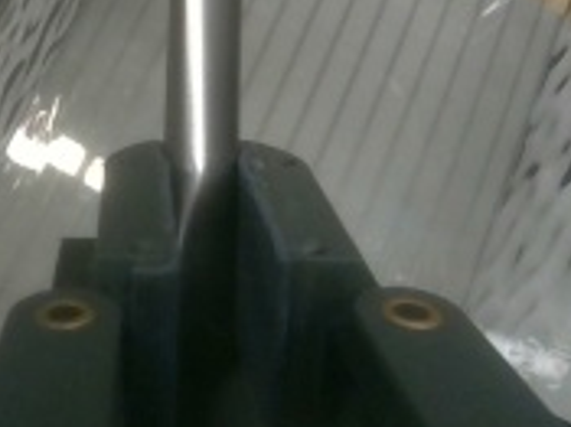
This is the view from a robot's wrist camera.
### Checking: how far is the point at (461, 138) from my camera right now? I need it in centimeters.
24.7cm

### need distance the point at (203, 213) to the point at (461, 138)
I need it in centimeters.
16.8cm

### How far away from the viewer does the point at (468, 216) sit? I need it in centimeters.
24.4cm

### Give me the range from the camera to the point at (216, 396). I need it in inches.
3.6in

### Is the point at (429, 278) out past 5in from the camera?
Yep

